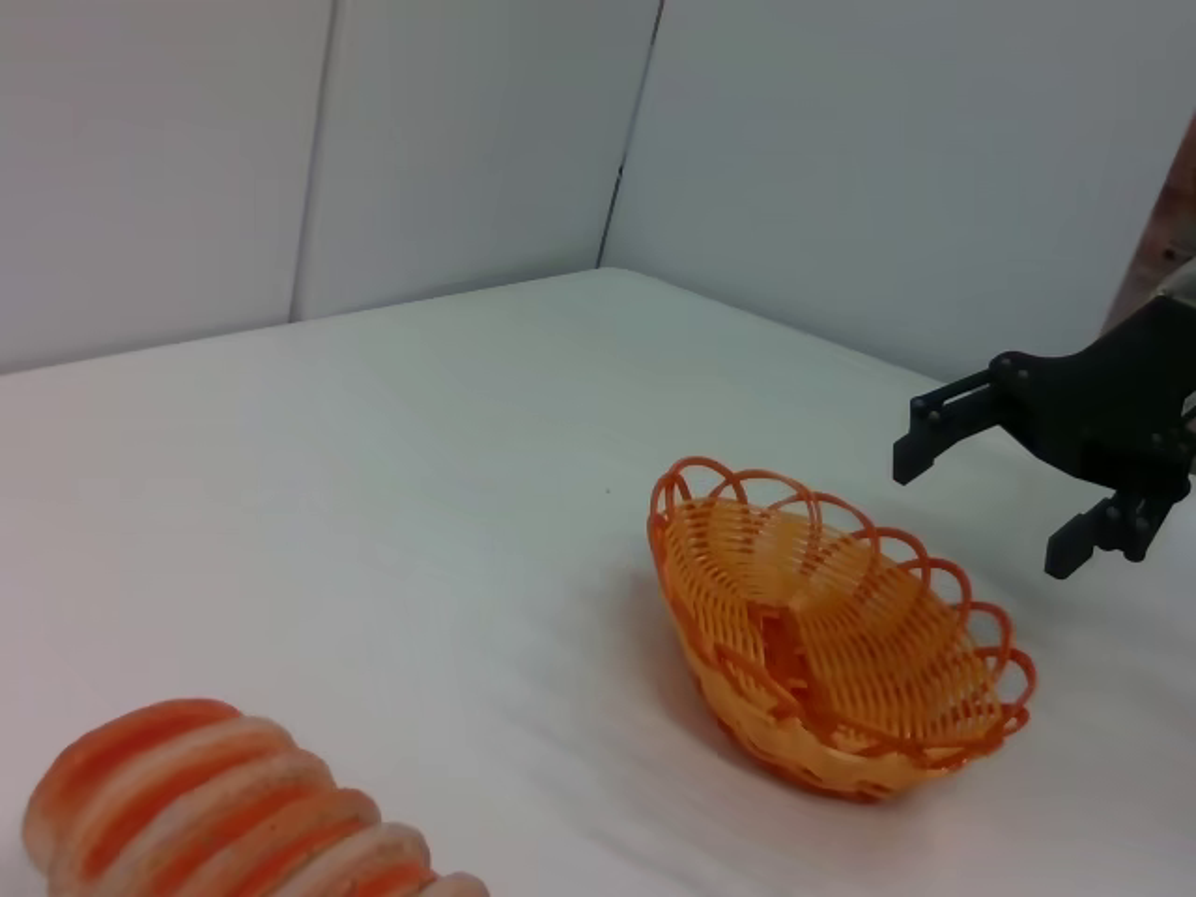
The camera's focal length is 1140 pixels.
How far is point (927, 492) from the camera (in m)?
0.62
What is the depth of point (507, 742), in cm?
33.9
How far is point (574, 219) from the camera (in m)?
0.88
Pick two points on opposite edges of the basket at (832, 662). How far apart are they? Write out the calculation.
Real size ≈ 11.7 cm
Edge pixels: (654, 560), (1005, 735)
Size in the image = √((1005 − 654)² + (735 − 560)²) = 392 px
